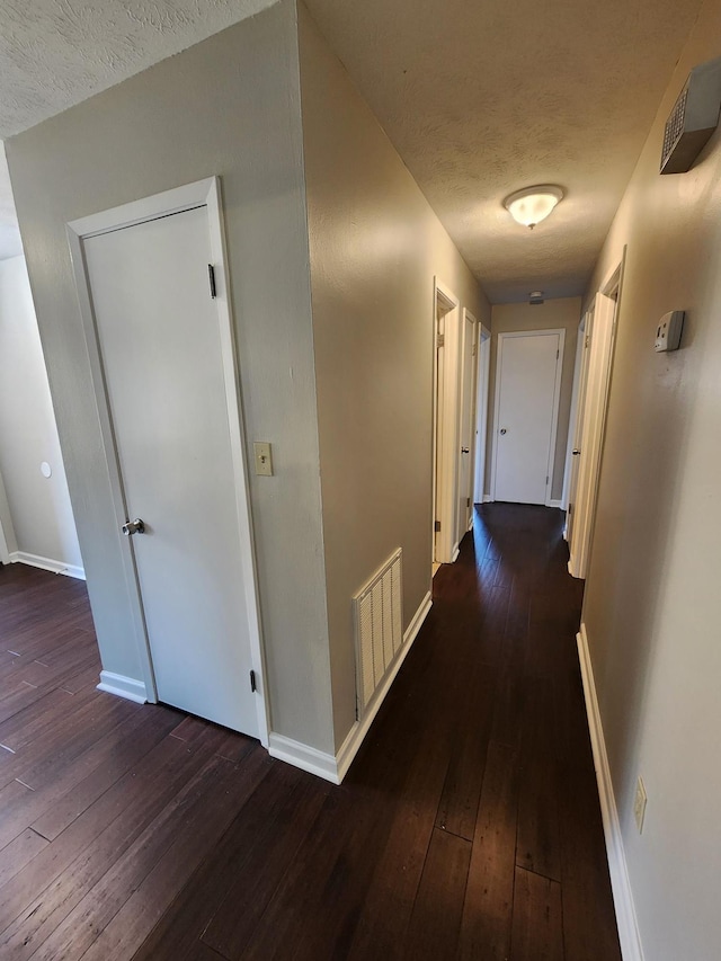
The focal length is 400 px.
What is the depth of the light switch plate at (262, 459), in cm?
133.9
